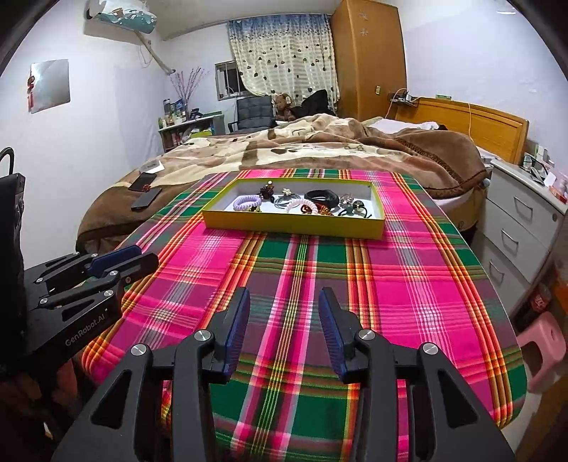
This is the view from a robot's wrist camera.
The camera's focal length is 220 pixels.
Which is further off, the plaid tablecloth located at x=391, y=277 or the surface at x=375, y=105?
Answer:
the surface at x=375, y=105
The surface at x=464, y=260 and the surface at x=134, y=269: which is further from the camera?
Answer:
the surface at x=464, y=260
Checking: how far is the surface at x=208, y=112 from my camera right now, in millimetres?
Answer:
2391 mm
camera to the surface at x=228, y=121 longer than camera to the surface at x=335, y=272?
Answer:
yes
Please estimate how far the plaid tablecloth located at x=391, y=277 lies from the surface at x=335, y=272. In millimetres, please.
Answer:
67 mm
